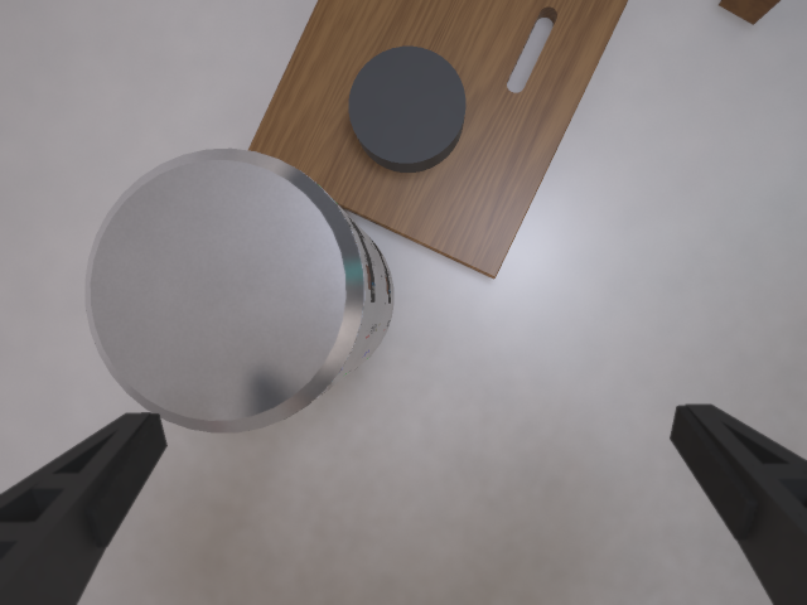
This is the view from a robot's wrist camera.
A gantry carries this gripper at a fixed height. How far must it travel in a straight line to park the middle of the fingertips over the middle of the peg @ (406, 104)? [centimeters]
10.3 cm.

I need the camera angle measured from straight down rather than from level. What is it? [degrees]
3°.

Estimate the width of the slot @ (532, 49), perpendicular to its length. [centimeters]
0.8 cm.

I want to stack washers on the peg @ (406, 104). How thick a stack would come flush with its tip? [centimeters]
1.6 cm.

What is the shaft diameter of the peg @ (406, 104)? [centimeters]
4.7 cm.

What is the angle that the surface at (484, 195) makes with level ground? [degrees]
0°.

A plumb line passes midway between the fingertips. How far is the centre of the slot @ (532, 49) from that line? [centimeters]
13.8 cm.

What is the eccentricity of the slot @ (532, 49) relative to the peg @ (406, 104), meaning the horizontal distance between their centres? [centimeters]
5.9 cm.

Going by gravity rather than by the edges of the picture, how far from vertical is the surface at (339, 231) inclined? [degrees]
46°.

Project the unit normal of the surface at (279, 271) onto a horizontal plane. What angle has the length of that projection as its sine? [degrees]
0°.

